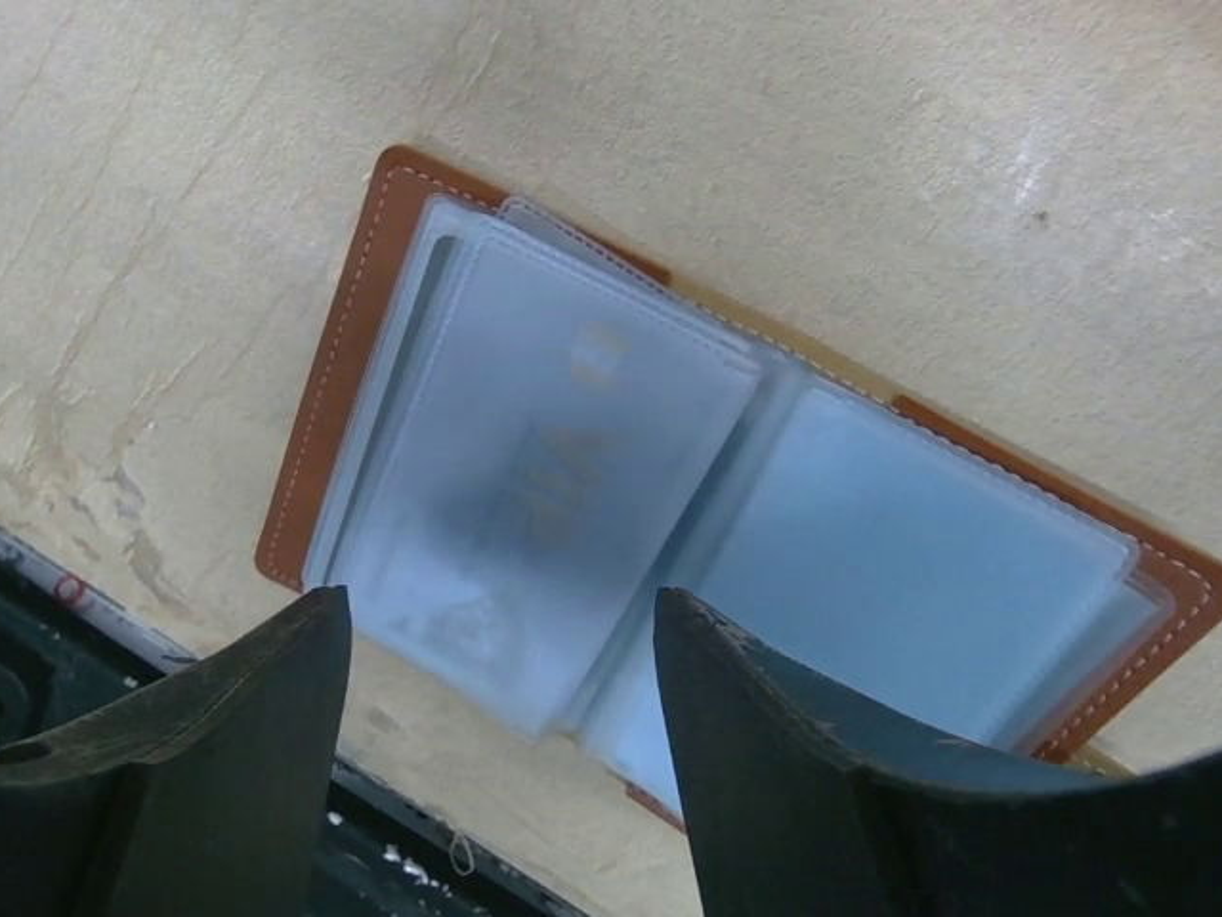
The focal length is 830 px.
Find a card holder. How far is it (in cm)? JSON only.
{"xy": [907, 553], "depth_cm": 13.7}
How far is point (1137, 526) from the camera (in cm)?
14.0
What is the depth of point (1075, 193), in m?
0.126
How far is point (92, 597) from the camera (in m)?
0.229
